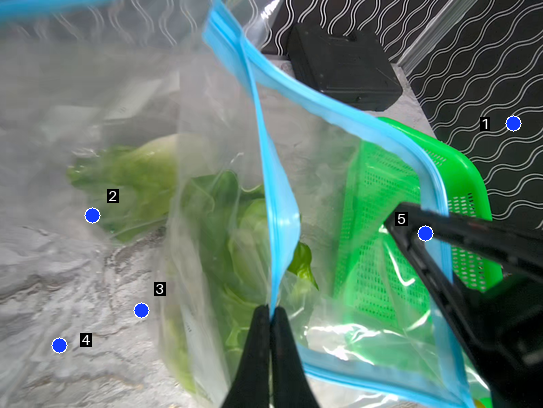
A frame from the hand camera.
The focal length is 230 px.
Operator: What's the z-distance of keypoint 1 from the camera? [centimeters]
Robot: 48.7
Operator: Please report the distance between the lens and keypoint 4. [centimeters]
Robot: 27.4
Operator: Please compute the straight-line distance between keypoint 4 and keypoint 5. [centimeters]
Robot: 38.9
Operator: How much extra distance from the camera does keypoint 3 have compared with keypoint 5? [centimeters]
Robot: 17.7
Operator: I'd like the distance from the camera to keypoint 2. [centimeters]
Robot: 32.2
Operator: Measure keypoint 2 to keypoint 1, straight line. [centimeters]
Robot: 81.9
